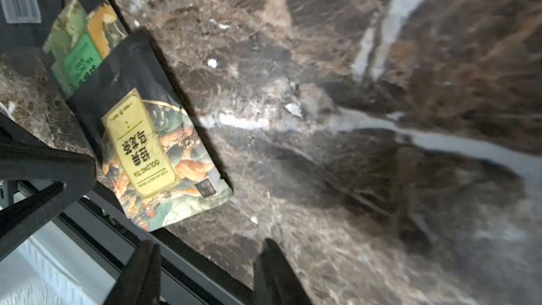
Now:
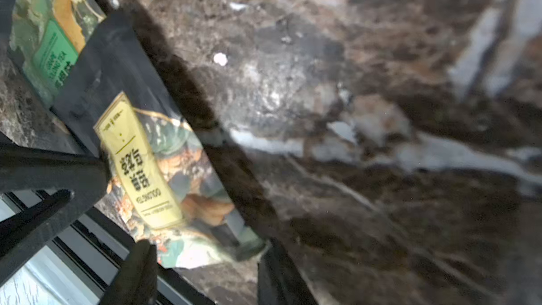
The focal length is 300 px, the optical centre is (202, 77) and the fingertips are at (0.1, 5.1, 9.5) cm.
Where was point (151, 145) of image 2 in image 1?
[155, 126]
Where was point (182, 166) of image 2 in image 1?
[178, 140]
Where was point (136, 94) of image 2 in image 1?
[148, 89]
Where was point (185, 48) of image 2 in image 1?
[187, 56]
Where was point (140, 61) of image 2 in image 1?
[153, 66]
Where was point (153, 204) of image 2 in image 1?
[150, 173]
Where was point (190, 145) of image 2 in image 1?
[185, 125]
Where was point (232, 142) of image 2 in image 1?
[221, 124]
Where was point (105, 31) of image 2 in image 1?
[128, 44]
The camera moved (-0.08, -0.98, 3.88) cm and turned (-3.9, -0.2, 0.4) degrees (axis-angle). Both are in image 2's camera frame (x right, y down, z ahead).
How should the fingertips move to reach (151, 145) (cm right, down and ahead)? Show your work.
Match in image 1: (155, 126)
Lens distortion: small
With the camera's turn undone = (155, 126) rotated by (3.9, 0.2, -0.4) degrees = (157, 106)
Parallax in y = 106 - 145 = -39 px
Pixels from centre = 106 - 77 = 29 px
Depth = (focal length * move down - pixels from centre * move ahead) / parallax = (300 * (-0.98) - 29 * 3.88) / (-39) = (-294 - 112.52) / (-39) = -406.52 / (-39) = 10.4 cm
Right of the camera ~ -1.8 cm
Down from the camera ~ 2.2 cm
From the fingertips = (right, down, depth) - fingertips = (-1.8, 2.2, 10.4) - (0.1, 5.1, 9.5) = (-1.9, -2.9, 0.9) cm
Would closing now pinch that exact spot? no
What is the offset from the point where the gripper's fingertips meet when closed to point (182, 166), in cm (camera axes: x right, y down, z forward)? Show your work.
Match in image 1: (178, 140)
Lens distortion: small
With the camera's turn undone = (178, 140) rotated by (3.9, 0.2, -0.4) degrees = (180, 119)
Parallax in y = 119 - 166 = -47 px
Pixels from centre = 119 - 77 = 42 px
Depth = (focal length * move down - pixels from centre * move ahead) / parallax = (300 * (-0.98) - 42 * 3.88) / (-47) = (-294 - 162.96) / (-47) = -456.96 / (-47) = 9.7 cm
Right of the camera ~ -0.7 cm
Down from the camera ~ 2.7 cm
From the fingertips = (right, down, depth) - fingertips = (-0.7, 2.7, 9.7) - (0.1, 5.1, 9.5) = (-0.8, -2.4, 0.2) cm
Would closing now pinch that exact spot? no
